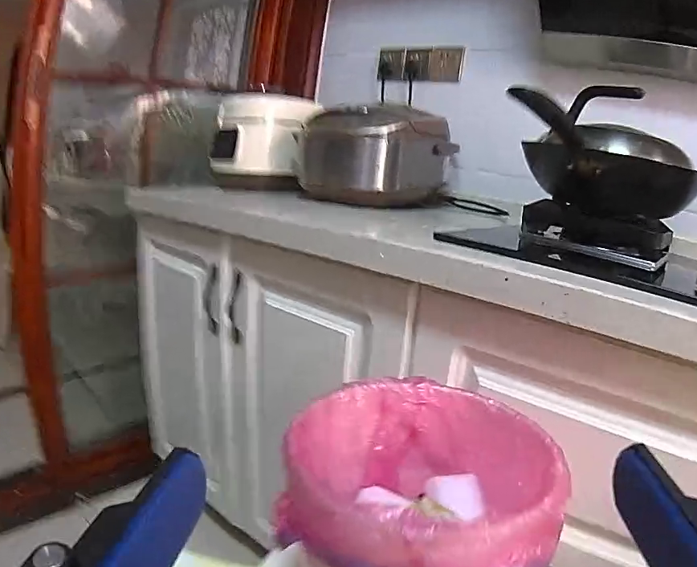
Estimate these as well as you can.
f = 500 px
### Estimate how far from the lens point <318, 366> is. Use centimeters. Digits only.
73.0

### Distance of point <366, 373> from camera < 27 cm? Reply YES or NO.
NO.

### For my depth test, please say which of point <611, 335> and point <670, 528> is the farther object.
point <611, 335>

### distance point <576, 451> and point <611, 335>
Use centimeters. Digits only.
14.9

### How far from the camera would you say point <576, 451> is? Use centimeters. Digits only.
47.7

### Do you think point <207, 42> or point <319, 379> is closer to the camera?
point <319, 379>

